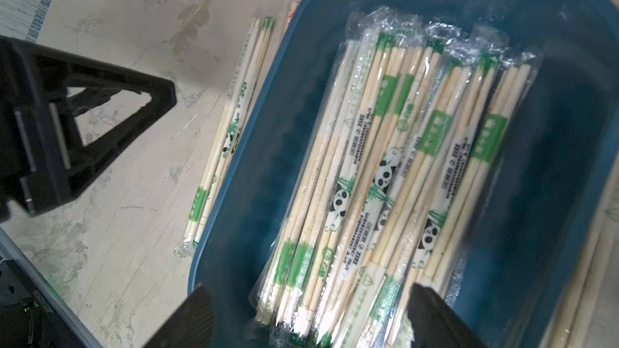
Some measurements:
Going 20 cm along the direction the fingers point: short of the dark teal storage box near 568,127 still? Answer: no
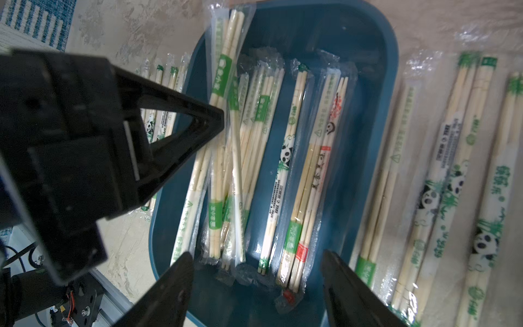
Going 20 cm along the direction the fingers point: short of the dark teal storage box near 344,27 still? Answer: no
